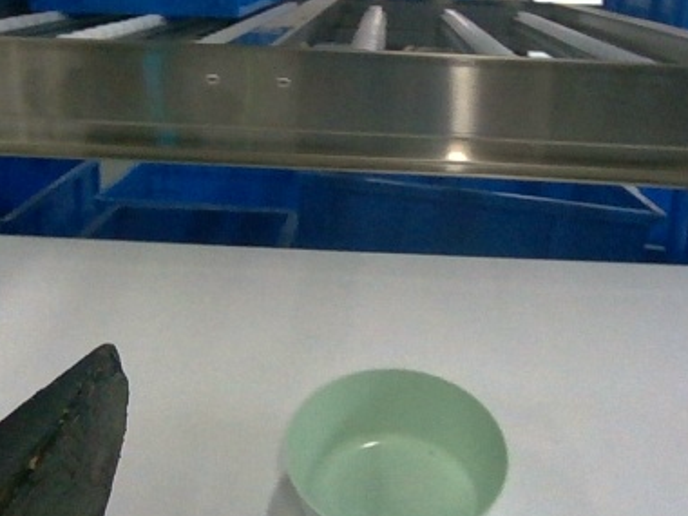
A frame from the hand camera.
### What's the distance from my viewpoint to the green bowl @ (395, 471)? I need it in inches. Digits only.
17

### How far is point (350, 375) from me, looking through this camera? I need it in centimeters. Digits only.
43

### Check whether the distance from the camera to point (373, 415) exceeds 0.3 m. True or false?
true

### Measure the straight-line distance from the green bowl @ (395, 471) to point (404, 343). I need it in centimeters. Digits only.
12

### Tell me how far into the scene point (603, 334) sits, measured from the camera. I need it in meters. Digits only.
0.55

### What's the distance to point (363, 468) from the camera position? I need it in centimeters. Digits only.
43

